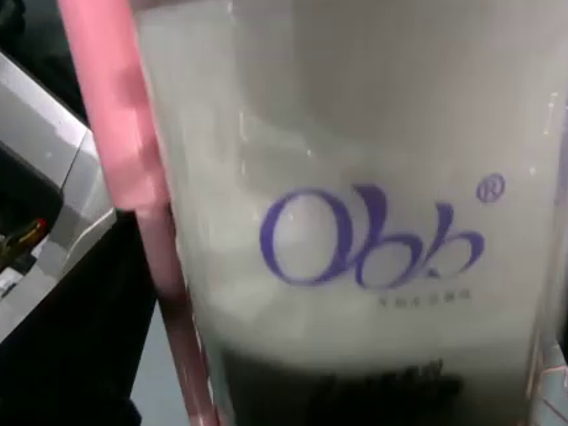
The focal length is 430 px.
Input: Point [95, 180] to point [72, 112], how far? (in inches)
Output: 3 inches
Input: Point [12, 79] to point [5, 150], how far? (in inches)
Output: 3 inches
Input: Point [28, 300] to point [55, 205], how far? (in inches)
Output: 6 inches
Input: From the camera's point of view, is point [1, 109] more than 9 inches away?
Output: Yes
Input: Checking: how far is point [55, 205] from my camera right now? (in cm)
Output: 56 centimetres
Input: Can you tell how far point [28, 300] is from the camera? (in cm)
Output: 62 centimetres
